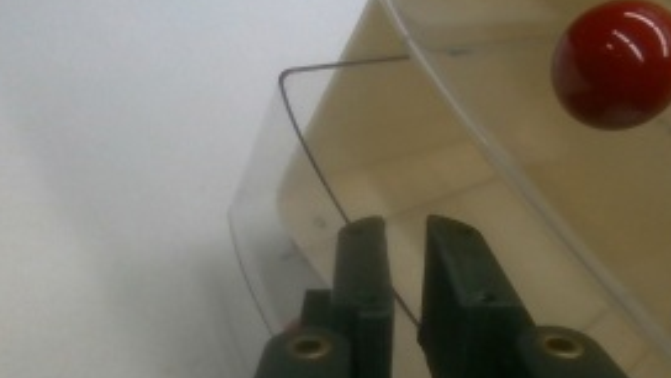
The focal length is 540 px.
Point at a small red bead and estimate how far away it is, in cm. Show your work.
Location: (625, 50)
Opposite edges: (577, 19), (664, 107)
Size in the image = √((664 - 577)² + (107 - 19)²) = 124 px
True size ≈ 1.7 cm
Distance = focal length · true size / size in the image = 540 · 1.7 / 124 = 7.4 cm
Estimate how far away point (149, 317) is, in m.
0.169
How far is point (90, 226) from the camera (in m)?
0.178
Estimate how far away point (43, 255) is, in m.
0.166
